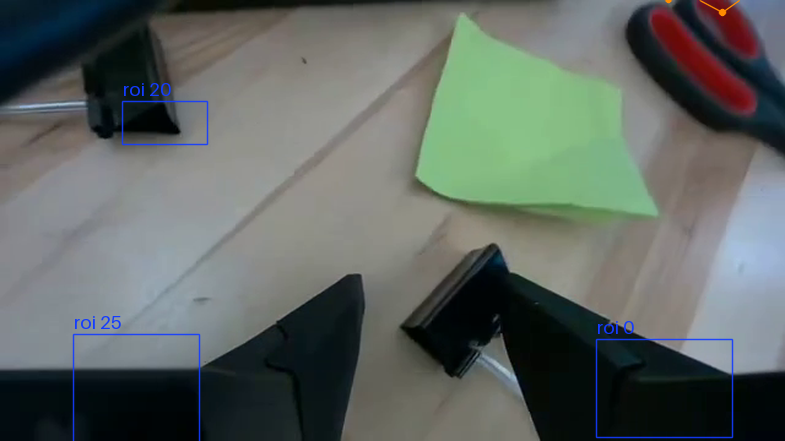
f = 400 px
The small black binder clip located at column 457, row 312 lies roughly 1 cm from the fingertips.
